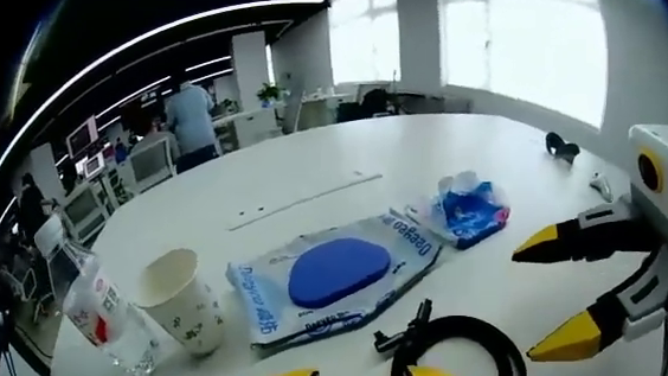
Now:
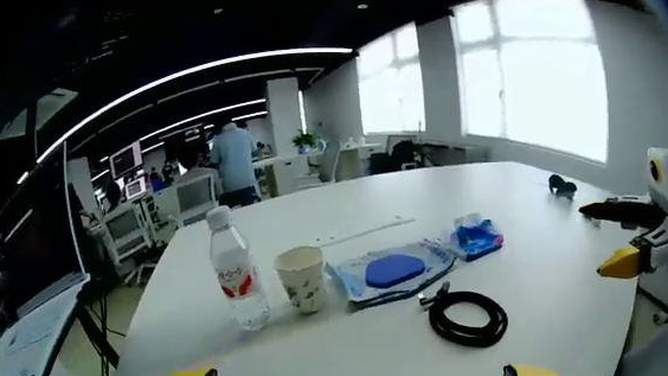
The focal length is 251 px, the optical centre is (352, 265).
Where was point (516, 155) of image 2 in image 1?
[501, 109]
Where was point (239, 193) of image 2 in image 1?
[198, 154]
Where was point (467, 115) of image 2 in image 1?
[447, 65]
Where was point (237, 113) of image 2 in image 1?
[202, 72]
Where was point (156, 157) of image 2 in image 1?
[118, 128]
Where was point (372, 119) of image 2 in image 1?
[343, 69]
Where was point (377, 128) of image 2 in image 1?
[348, 78]
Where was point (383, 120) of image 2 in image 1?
[355, 70]
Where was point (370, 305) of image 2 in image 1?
[290, 345]
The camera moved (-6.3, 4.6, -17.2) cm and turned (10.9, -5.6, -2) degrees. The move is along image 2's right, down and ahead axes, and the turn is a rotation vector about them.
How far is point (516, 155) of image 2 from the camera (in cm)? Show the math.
Same point in image 1: (501, 109)
Lens distortion: too large to triangulate
Depth by eye ≈ 195.2 cm
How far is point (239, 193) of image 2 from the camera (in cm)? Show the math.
Same point in image 1: (198, 154)
Lens distortion: too large to triangulate
Depth by eye ≈ 246.2 cm
